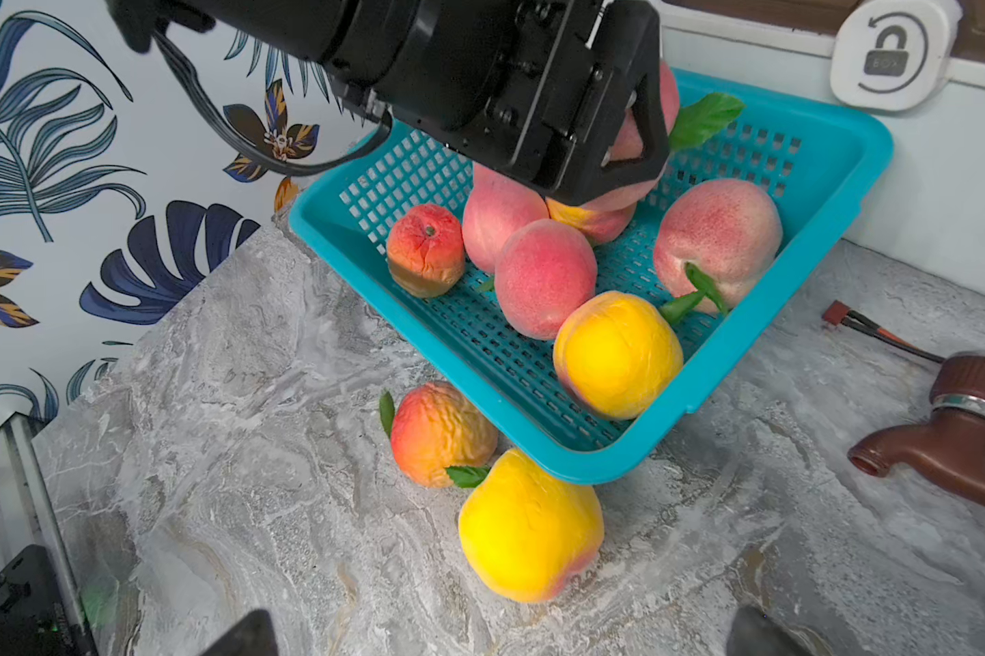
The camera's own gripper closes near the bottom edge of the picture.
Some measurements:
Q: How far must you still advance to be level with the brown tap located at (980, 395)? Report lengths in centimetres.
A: 14.7 centimetres from the fingertips.
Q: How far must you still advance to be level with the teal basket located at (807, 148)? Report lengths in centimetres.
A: 24.7 centimetres from the fingertips.
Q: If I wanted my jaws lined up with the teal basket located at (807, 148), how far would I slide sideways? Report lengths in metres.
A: Roughly 0.181 metres right for the teal basket located at (807, 148).
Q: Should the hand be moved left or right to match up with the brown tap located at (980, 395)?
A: Right, judging by the image.
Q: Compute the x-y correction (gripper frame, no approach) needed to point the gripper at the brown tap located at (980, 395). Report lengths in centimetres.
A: The sideways and vertical offset from the gripper's axis to the brown tap located at (980, 395) is 24.3 centimetres right and 2.7 centimetres down.
